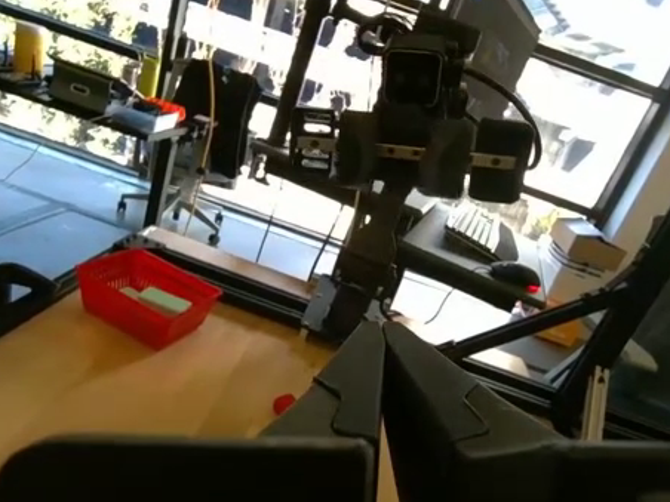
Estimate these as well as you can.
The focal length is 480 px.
Say how far pixel <267, 51> is from pixel <624, 428>.
[a] 171 centimeters
[b] 50 centimeters
[c] 92 centimeters
[d] 316 centimeters
d
Say how far pixel <604, 403> is from pixel <36, 206>.
[a] 588 centimeters
[b] 310 centimeters
[c] 86 centimeters
[d] 163 centimeters
b
Say how far pixel <168, 295> is from pixel <205, 405>.
[a] 10 centimeters
[b] 17 centimeters
b
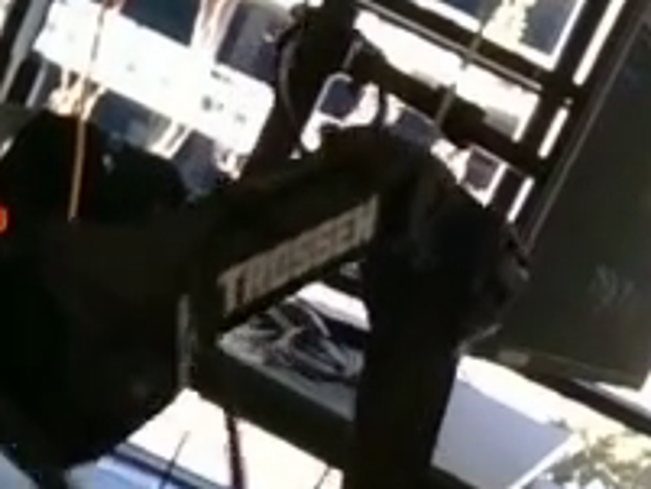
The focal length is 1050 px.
Say how far pixel <493, 464> is from pixel <127, 21>.
[a] 266 centimeters
[b] 147 centimeters
a
Say how far pixel <309, 92> is from pixel <283, 140>.
[a] 18 centimeters
[b] 11 centimeters
[c] 7 centimeters
c
Say how far pixel <604, 257> is from pixel <234, 1>.
[a] 259 centimeters
[b] 555 centimeters
[c] 120 centimeters
a
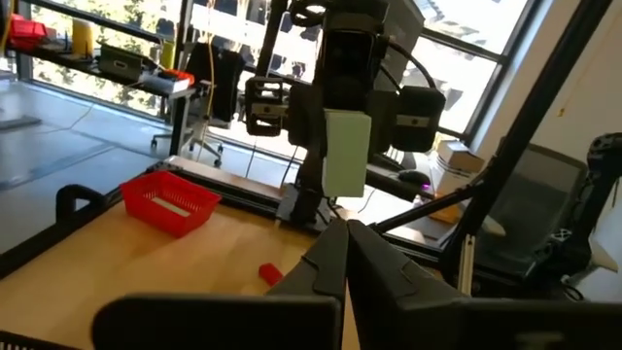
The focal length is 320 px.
Say how far pixel <267, 127> is from pixel <496, 15>.
[a] 370 centimeters
[b] 254 centimeters
a
Say how far pixel <6, 229> is from pixel <290, 44>.
[a] 166 centimeters
[b] 261 centimeters
b
Say how far pixel <129, 123> is from pixel <242, 51>.
[a] 148 centimeters
[b] 50 centimeters
[c] 103 centimeters
[d] 72 centimeters
a
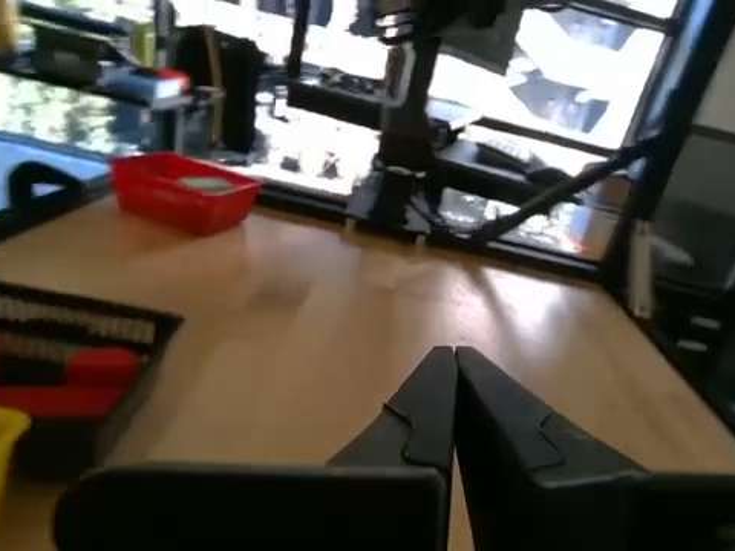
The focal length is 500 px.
Say how far pixel <602, 450> is from pixel <536, 91>.
[a] 373 centimeters
[b] 698 centimeters
a
Say how far pixel <6, 351> is from pixel <547, 443>.
[a] 39 centimeters
[b] 22 centimeters
a
Say how far pixel <103, 371> is from pixel <421, 267>.
[a] 44 centimeters
[b] 23 centimeters
a
